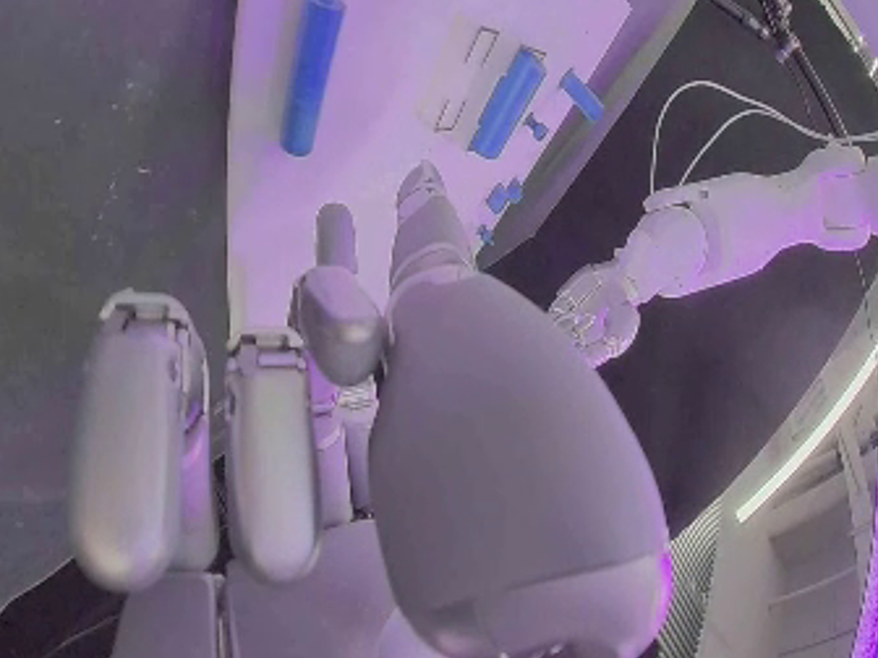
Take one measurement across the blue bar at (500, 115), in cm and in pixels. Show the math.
Physical size: about 6.2 cm
Edge pixels: (478, 155), (534, 54)
Size in the image = sqrt((534 - 478)^2 + (155 - 54)^2) = 115 px
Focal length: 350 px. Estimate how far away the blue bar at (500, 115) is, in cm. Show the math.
Distance = focal length * physical size / size in the image = 350 * 6.2 / 115 = 18.9 cm
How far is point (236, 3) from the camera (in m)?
0.09
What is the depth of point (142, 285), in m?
0.14
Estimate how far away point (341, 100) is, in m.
0.14
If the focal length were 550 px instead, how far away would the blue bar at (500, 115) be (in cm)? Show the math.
Distance = focal length * physical size / size in the image = 550 * 6.2 / 115 = 29.7 cm
